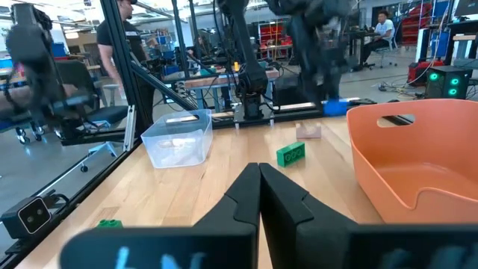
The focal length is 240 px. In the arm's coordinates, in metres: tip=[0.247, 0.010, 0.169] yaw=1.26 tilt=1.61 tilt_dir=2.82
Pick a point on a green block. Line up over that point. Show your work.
Green block: pixel (291, 153)
Going straight down, the gripper lands: below the picture
Error right in the picture: about 0.079 m
Error up in the picture: about 0.352 m
Picture right, in the arm's axes = (cos(yaw), sin(yaw)) = (cos(1.26), sin(1.26)) = (0.306, 0.952)
Picture up, in the arm's axes = (-sin(yaw), cos(yaw)) = (-0.952, 0.306)
Move = error right * picture right + error up * picture up = 0.079 * (0.306, 0.952) + 0.352 * (-0.952, 0.306) = (-0.311, 0.183) m
Goal = tip + move = (0.247, 0.010) + (-0.311, 0.183) = (-0.064, 0.193) m
Length of the move = sqrt((-0.311)^2 + 0.183^2) = 0.361 m
Lined up already (within 0.02 m)? 0.361 >= 0.02, so no
